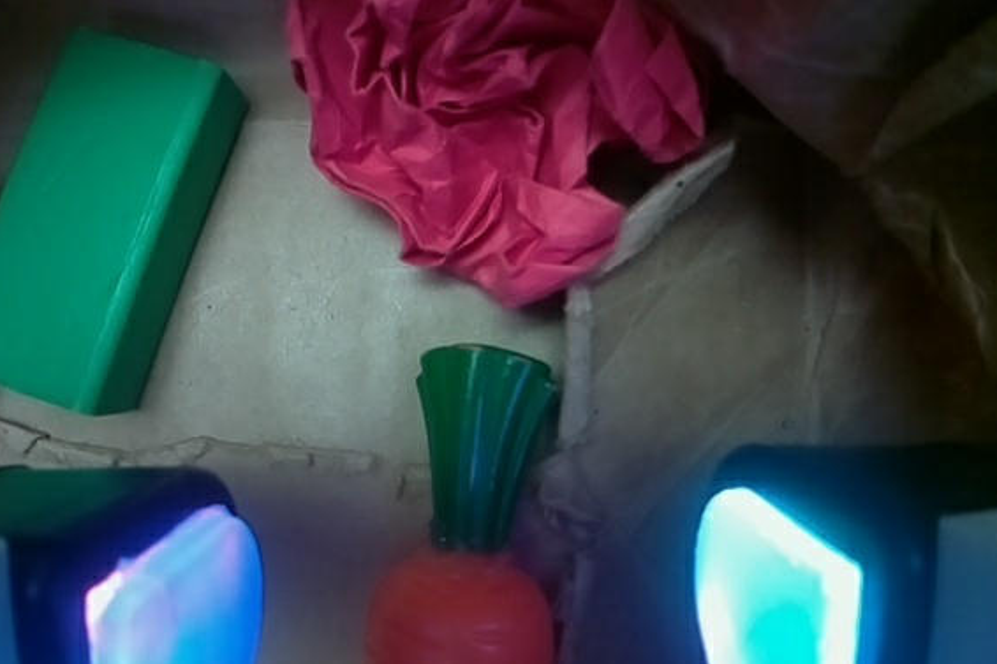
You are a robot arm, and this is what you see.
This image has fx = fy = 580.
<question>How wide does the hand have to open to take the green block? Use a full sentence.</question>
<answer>The width of the green block is 3.1 cm.</answer>
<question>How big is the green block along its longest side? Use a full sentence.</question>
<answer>Lengthwise, the green block comes in at around 5.9 cm.</answer>
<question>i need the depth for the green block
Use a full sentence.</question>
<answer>The green block sits 8.9 cm from the camera.</answer>
